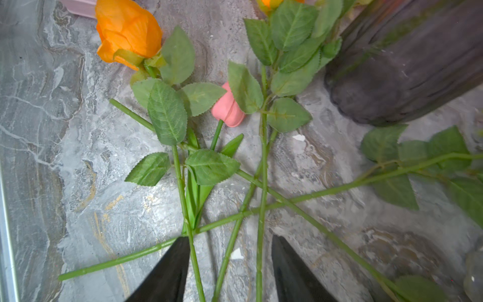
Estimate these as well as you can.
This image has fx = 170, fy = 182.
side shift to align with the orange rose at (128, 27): Left 10.1 cm
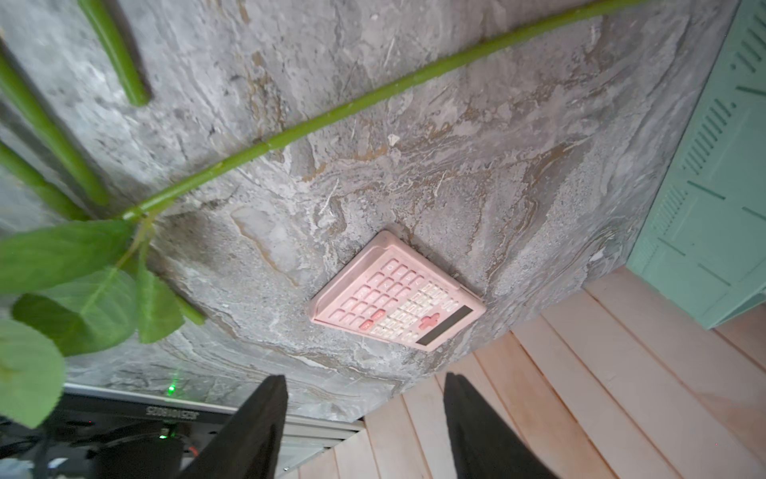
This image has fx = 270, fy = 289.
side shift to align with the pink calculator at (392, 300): Right 1.7 cm
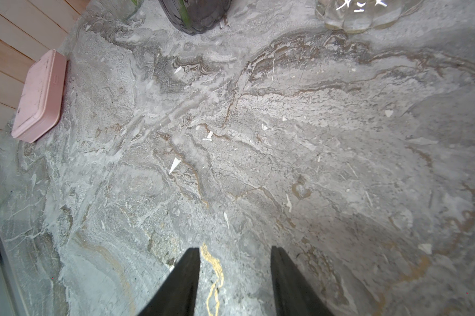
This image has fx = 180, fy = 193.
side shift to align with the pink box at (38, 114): Left 35.9 cm
